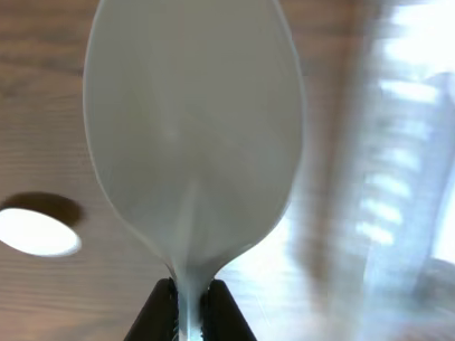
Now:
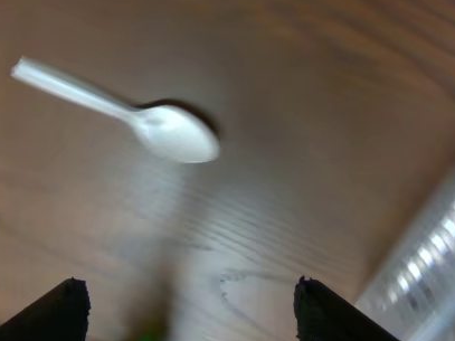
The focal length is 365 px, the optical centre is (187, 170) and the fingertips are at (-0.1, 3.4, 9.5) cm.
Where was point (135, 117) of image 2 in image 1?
out of view
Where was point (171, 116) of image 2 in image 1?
[17, 221]
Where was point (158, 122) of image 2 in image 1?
[7, 227]
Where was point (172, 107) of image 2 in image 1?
[12, 210]
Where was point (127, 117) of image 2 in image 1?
out of view
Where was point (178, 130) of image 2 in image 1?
[31, 231]
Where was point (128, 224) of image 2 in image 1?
[51, 319]
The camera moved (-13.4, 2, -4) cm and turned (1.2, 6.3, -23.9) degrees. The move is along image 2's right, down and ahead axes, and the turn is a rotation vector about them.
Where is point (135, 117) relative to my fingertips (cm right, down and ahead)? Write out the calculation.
In image 1: out of view, so can't triangulate
Estimated depth ~ 28.1 cm
Right of the camera = (x - centre x) * depth / focal length = (135 - 187) * 28.1 / 365 = -4.0 cm
Down from the camera = (y - centre y) * depth / focal length = (117 - 170) * 28.1 / 365 = -4.1 cm
Offset = (right, down, depth) - fingertips = (-4.0, -4.1, 28.1) - (-0.1, 3.4, 9.5) = (-3.9, -7.5, 18.6) cm
Between the fingers? no
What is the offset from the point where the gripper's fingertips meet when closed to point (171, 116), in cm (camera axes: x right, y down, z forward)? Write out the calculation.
In image 1: (17, 221)
Lens distortion: small
Without the rotation = (17, 221) rotated by (-1.2, -6.3, 23.9) degrees = (-42, 145)
Shift in x = -42 - 171 = -213 px
Pixels from centre = -42 - 187 = -229 px
Depth = (focal length * move right - pixels from centre * move ahead) / shift = (365 * (-13.4) - (-229) * (-4)) / (-213) = (-4891 - 916) / (-213) = -5807 / (-213) = 27.3 cm
Right of the camera = (x - centre x) * depth / focal length = (171 - 187) * 27.3 / 365 = -1.2 cm
Down from the camera = (y - centre y) * depth / focal length = (116 - 170) * 27.3 / 365 = -4.0 cm
Offset = (right, down, depth) - fingertips = (-1.2, -4.0, 27.3) - (-0.1, 3.4, 9.5) = (-1.1, -7.4, 17.8) cm
Between the fingers? no
